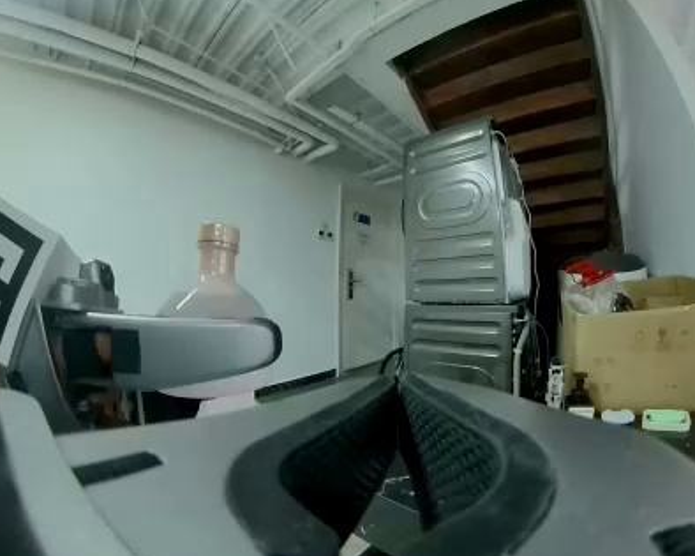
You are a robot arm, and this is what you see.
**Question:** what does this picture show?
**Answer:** it's a wide-angle view from a gripper in a white-walled room, with two stacked grey metal appliances under a wooden staircase and a cardboard box off to the right.

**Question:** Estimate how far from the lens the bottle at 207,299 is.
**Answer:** I'd say 0.15 metres.

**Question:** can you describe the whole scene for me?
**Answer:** a grey and black gripper fills the foreground, with a pinkish bottle-shaped object behind it on the left. further back there's a white door and two metal appliances stacked on top of each other, with the underside of a wooden staircase above. a cardboard box with some plastic and something red sits on the right, and white pipes run along the ceiling.

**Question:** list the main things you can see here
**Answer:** gripper, pinkish bottle-shaped object, stacked metal appliances, door, stairs, cardboard box, ceiling pipes

